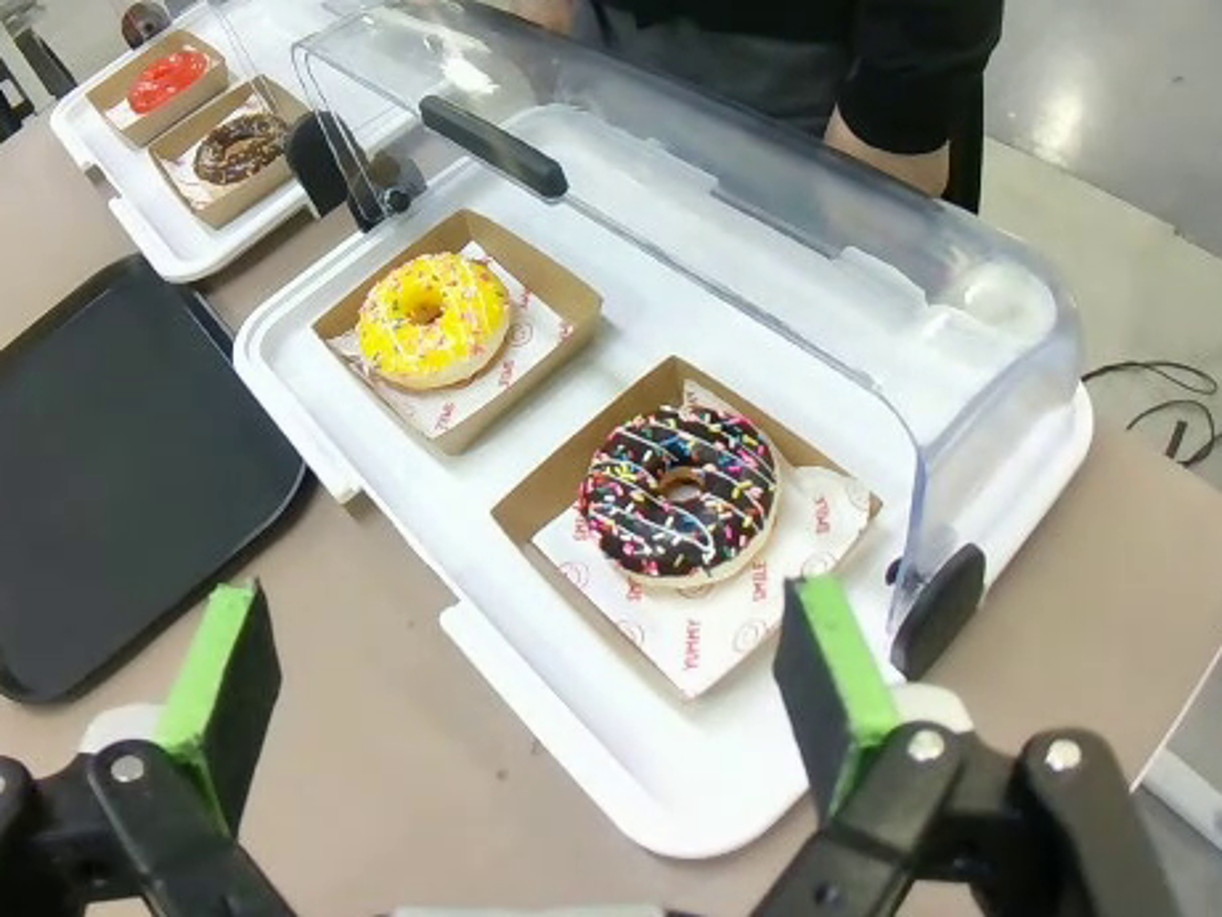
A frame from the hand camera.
<question>Can I get the width of the yellow donut? Round it.</question>
<answer>0.09 metres</answer>
